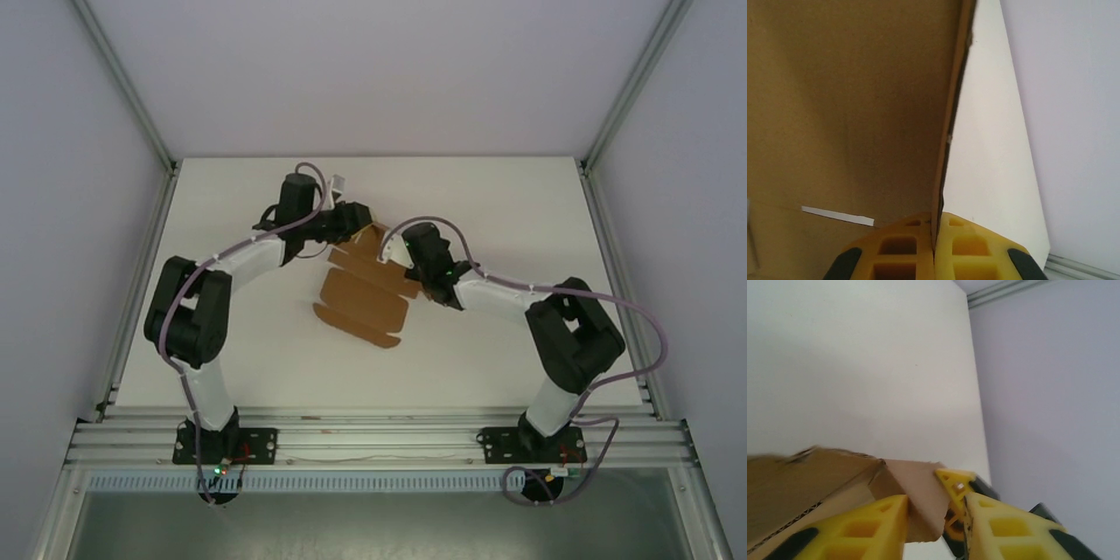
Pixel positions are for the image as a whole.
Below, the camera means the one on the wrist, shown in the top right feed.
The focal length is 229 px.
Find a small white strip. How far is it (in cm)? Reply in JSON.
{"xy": [836, 216], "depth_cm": 15.7}
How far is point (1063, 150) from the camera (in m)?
0.444
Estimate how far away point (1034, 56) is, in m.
0.391
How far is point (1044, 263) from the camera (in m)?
0.538
